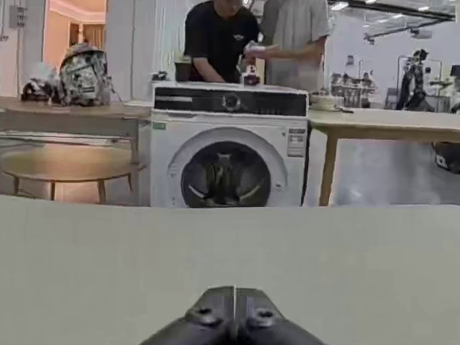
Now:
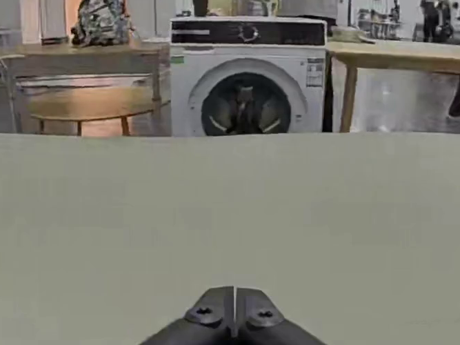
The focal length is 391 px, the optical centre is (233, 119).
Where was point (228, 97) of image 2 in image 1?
[206, 164]
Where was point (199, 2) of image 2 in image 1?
[181, 67]
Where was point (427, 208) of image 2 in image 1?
[416, 283]
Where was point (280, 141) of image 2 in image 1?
[265, 215]
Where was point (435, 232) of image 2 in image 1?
[426, 308]
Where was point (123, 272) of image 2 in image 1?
out of view
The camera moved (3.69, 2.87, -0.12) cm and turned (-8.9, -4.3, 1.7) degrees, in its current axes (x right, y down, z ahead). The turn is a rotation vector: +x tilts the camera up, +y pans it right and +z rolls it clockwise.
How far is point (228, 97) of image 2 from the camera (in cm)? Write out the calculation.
Match in image 1: (206, 164)
Lens distortion: small
With the camera's turn undone = (206, 164) rotated by (8.9, 4.3, -1.7) degrees = (236, 103)
Parallax in x = 236 - 228 = 8 px, too small to triangulate
Estimated depth: about 154.0 cm
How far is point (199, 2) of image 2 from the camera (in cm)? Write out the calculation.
Match in image 1: (181, 67)
Lens distortion: small
With the camera's turn undone = (181, 67) rotated by (8.9, 4.3, -1.7) degrees = (207, 5)
Parallax in x = 207 - 199 = 8 px, too small to triangulate
Estimated depth: about 186.3 cm
